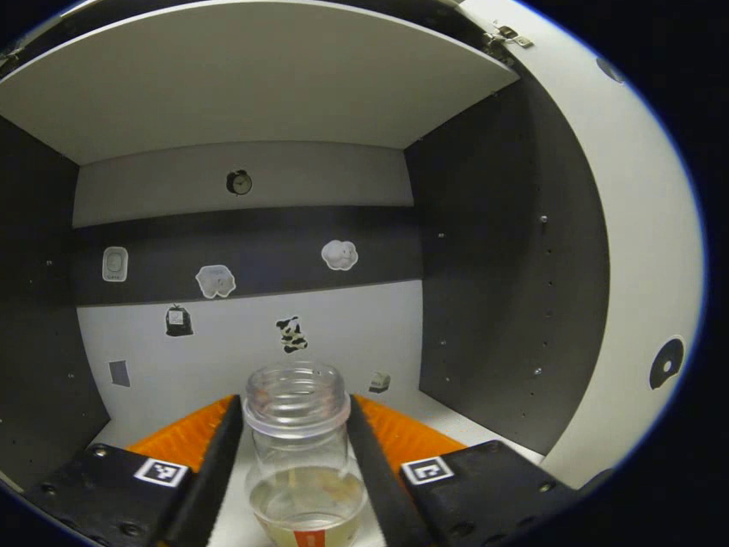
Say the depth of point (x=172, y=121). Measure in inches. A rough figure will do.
8 inches

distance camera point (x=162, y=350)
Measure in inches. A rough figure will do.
10 inches

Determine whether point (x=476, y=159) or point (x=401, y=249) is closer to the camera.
Point (x=476, y=159)

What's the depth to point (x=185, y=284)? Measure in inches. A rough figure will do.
10 inches

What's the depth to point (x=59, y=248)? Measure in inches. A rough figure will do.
7 inches

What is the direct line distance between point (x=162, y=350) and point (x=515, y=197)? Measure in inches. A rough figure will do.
17 inches

